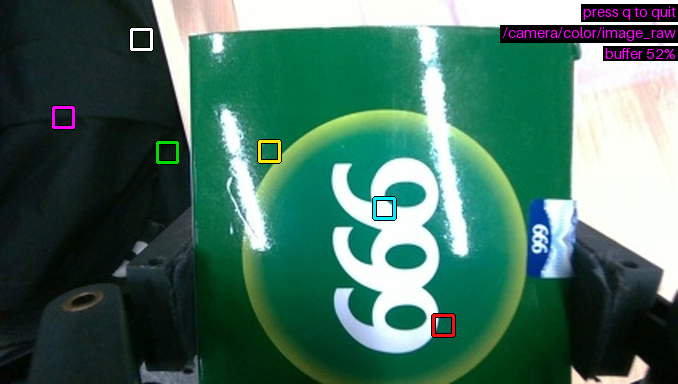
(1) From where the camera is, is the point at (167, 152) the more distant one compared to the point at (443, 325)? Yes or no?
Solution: Yes
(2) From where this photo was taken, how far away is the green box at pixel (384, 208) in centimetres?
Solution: About 6.8 centimeters
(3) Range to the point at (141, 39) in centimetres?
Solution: About 30.6 centimeters
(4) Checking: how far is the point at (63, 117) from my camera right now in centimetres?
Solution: About 25.3 centimeters
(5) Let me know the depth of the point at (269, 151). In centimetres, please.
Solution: About 6.8 centimeters
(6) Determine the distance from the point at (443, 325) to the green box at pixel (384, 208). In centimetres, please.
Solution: About 2.6 centimeters
